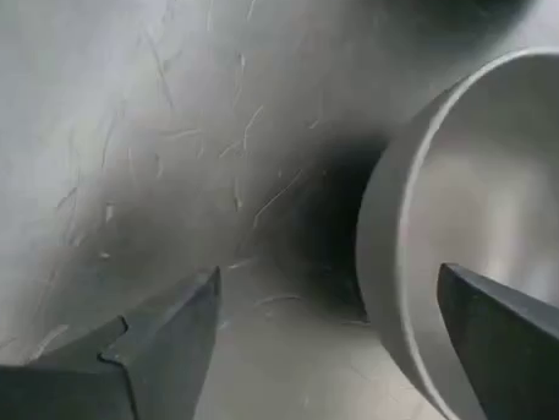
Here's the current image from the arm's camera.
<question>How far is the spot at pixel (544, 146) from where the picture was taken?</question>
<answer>18.2 cm.</answer>
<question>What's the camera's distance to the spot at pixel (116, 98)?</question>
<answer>16.7 cm.</answer>
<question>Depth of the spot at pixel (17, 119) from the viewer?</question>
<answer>15.3 cm.</answer>
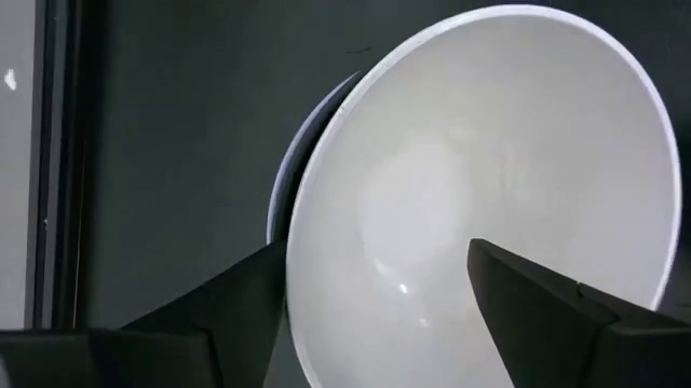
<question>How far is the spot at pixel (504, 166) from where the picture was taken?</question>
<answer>16.3 cm.</answer>
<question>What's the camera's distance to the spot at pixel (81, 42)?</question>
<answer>22.3 cm.</answer>
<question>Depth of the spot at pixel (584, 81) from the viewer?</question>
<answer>13.1 cm.</answer>
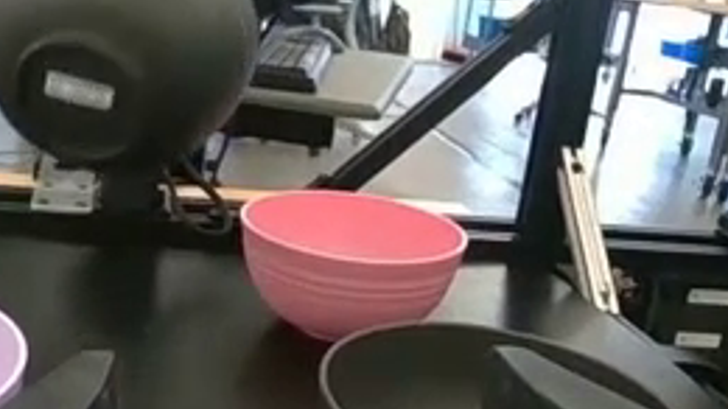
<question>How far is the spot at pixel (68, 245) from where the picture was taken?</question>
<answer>70.8 cm.</answer>
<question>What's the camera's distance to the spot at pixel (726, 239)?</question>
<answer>93.0 cm.</answer>
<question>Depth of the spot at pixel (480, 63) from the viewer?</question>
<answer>78.4 cm.</answer>
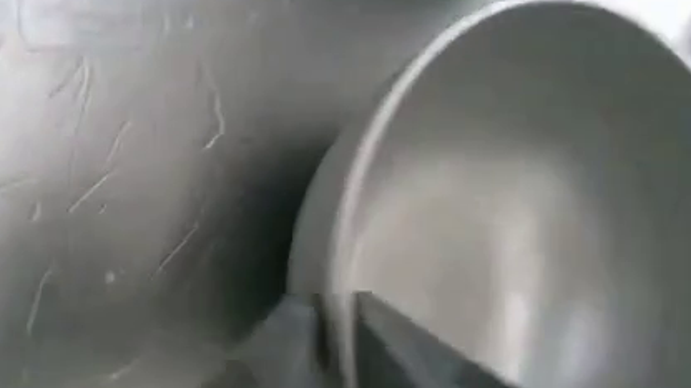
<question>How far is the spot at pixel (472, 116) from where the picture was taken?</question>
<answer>15.8 cm.</answer>
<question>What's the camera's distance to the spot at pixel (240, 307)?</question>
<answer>17.1 cm.</answer>
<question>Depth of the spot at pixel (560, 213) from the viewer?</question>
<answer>17.6 cm.</answer>
